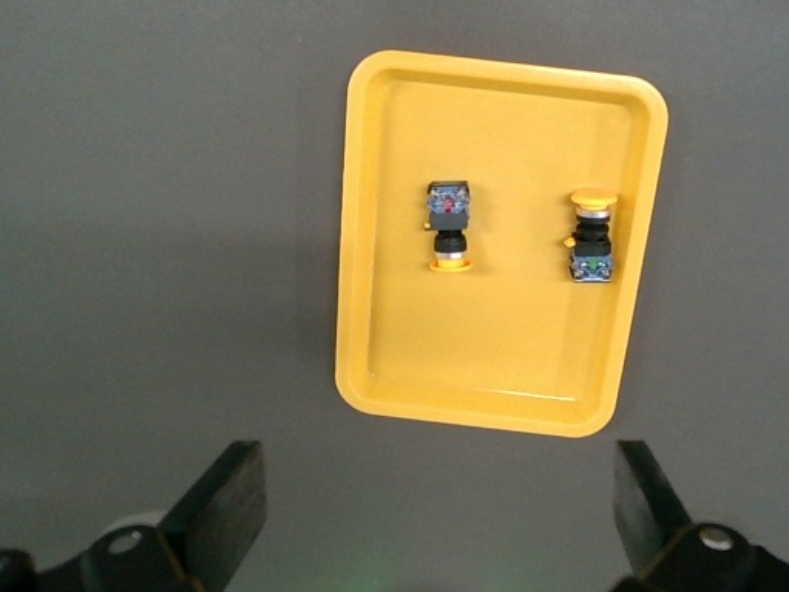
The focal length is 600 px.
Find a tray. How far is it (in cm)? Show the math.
Position in the image: (502, 345)
Endpoints: (472, 424), (512, 64)
Span in pixels = √((512 − 472)² + (424 − 64)²) = 362 px
True span ≈ 32.9 cm
Distance = focal length × true span ÷ span in pixels = 600 × 32.9 ÷ 362 = 54.5 cm
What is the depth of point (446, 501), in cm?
62.8
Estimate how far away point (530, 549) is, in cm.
63.8
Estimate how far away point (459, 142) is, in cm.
52.7
